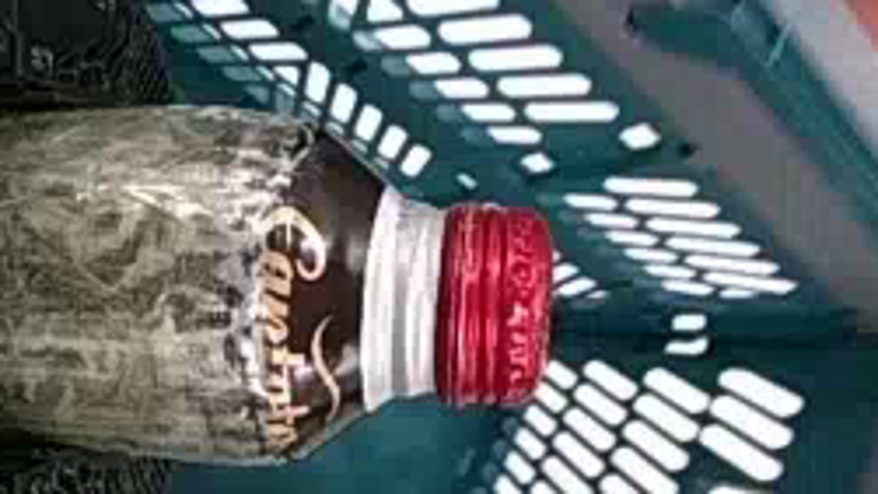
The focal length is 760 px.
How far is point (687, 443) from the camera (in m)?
0.323
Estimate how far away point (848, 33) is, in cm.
215.9
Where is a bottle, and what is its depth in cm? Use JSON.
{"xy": [138, 282], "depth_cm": 12.7}
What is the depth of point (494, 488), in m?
0.399
